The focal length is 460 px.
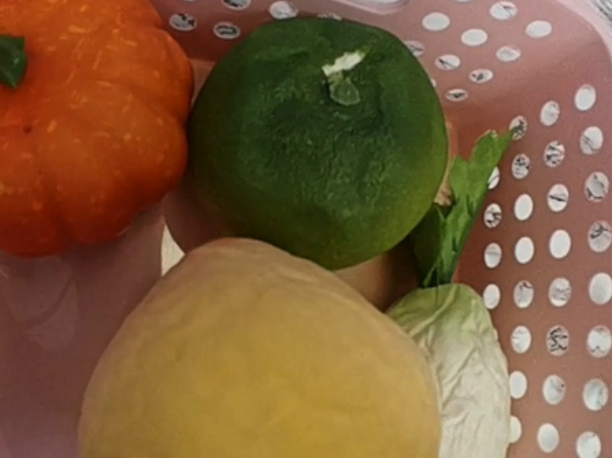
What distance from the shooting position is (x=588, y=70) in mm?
123

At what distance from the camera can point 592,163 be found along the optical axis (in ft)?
0.398

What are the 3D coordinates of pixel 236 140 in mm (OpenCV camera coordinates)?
(-16, -21, 105)

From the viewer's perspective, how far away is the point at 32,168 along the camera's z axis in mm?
82

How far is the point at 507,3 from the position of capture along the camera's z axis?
0.383 ft

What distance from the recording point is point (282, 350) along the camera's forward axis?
0.219ft

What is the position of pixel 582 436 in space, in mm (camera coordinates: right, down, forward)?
(80, 57, 106)

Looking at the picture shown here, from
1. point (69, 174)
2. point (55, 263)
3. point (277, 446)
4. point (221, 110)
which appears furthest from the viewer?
point (55, 263)

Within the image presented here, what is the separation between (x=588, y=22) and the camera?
0.116 m

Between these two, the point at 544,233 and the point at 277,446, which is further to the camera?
the point at 544,233

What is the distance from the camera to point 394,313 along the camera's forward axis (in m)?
0.139

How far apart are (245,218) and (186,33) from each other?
0.073m

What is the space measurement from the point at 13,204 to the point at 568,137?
0.154 m

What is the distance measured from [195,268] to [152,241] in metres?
0.065

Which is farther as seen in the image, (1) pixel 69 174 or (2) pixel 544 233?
(2) pixel 544 233

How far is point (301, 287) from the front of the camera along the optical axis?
0.078 m

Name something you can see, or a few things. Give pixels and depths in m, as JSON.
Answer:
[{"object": "large pale-yellow lemon-like fruit", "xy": [262, 423], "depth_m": 0.060}, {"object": "green round fruit", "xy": [318, 136], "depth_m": 0.106}, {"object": "orange plastic pumpkin", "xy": [43, 110], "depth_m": 0.085}, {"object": "whitish leafy vegetable", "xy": [460, 382], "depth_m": 0.117}, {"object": "pink perforated plastic basket", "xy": [583, 259], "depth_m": 0.120}]

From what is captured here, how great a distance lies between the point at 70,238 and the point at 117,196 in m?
0.018
